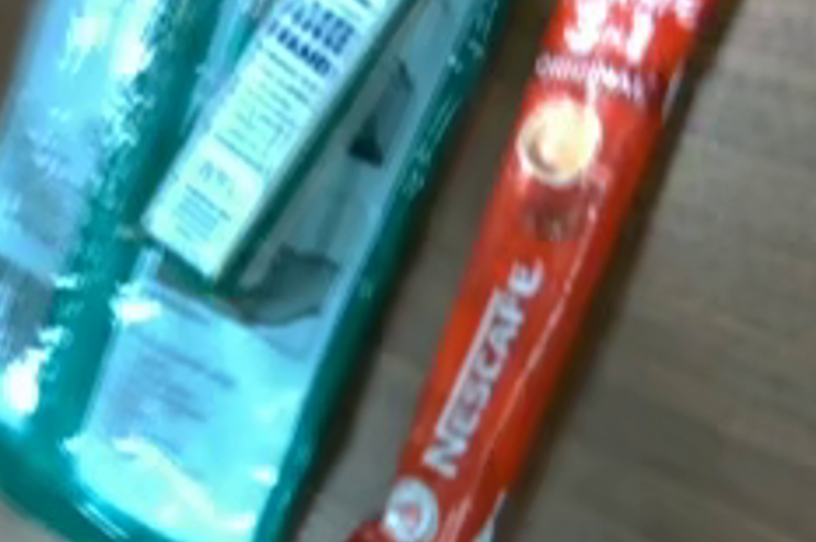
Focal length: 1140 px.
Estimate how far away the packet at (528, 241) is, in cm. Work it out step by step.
Physical size ~ 2.6 cm
Endpoints: (486, 224), (602, 272)
Size in the image = sqrt((602 - 486)**2 + (272 - 224)**2) = 126 px
Depth = focal length * physical size / size in the image = 1140 * 2.6 / 126 = 23.5 cm
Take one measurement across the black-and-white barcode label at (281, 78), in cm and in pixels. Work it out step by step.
Physical size ~ 2.3 cm
Endpoints: (245, 55), (333, 111)
Size in the image = sqrt((333 - 245)**2 + (111 - 55)**2) = 104 px
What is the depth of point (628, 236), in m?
0.233
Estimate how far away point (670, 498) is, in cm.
22.7
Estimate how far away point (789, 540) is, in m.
0.213
